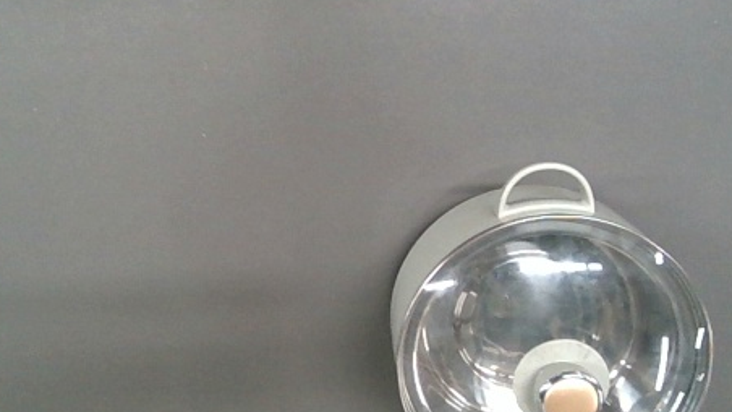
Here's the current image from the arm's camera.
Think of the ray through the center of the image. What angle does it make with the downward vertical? About 11°
